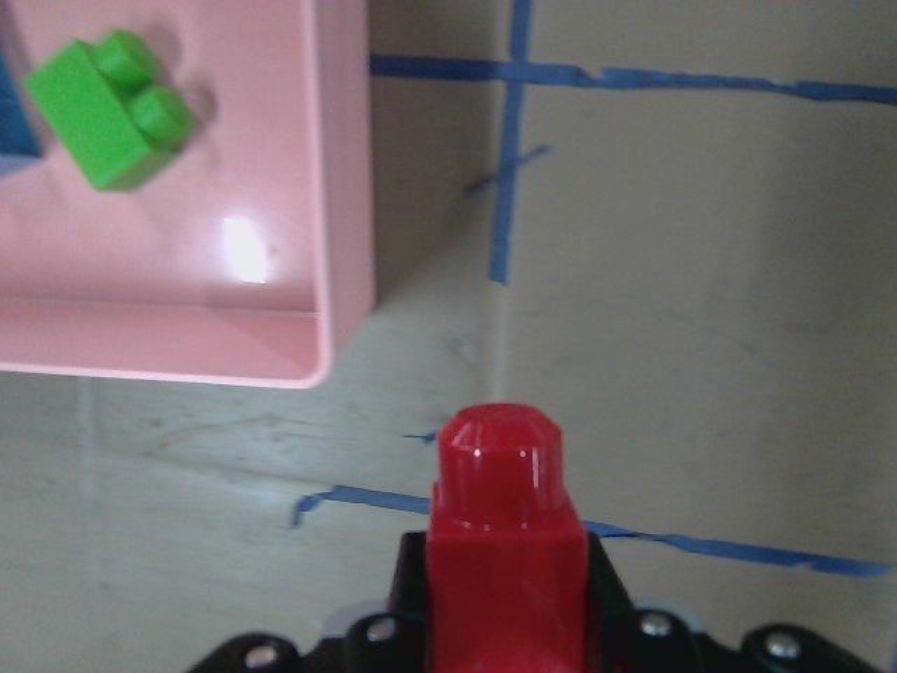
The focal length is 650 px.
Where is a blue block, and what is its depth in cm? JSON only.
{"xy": [20, 150], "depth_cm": 36.7}
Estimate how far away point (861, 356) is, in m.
0.325
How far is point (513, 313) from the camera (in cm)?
34.8
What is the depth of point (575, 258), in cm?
33.6
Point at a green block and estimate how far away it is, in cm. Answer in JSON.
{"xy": [122, 125], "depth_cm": 32.0}
